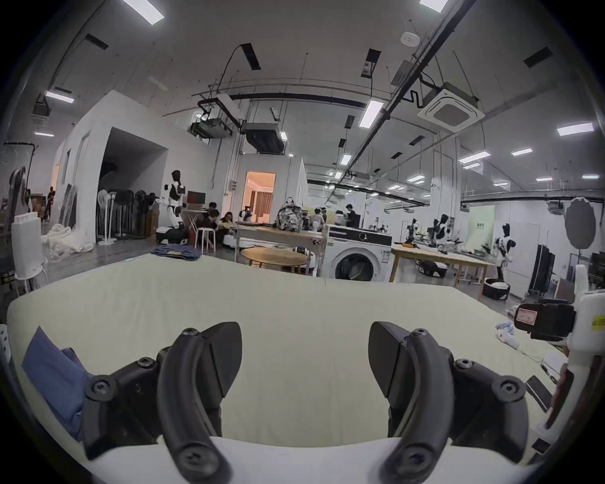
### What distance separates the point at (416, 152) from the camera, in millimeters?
Roughly 7124 millimeters

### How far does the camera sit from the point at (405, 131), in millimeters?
Roughly 5666 millimeters

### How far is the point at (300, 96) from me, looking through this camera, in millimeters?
Roughly 3166 millimeters

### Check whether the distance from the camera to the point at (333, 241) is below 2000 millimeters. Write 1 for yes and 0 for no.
1

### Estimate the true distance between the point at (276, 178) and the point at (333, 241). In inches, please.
Roughly 211.7 inches

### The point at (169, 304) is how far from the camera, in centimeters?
Roughly 42.8 centimeters

